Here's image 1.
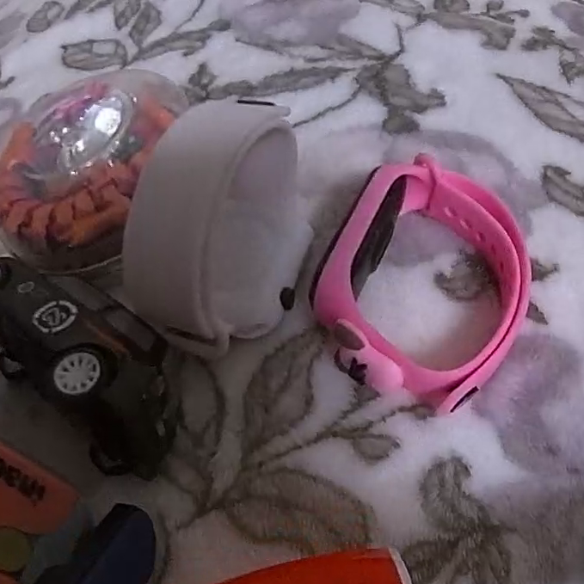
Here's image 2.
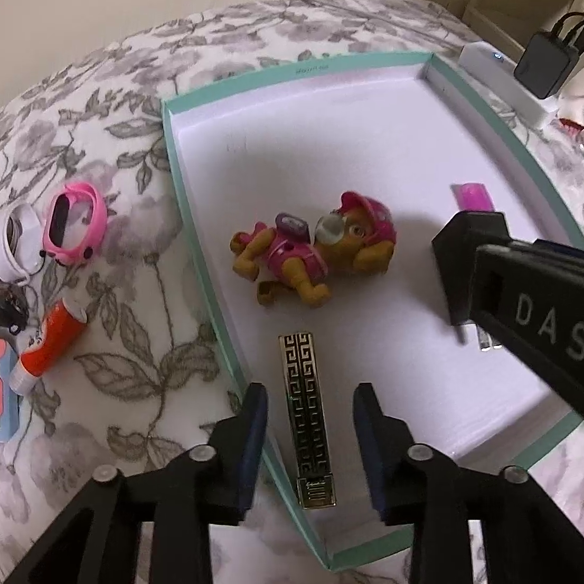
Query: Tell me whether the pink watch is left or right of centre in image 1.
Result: right
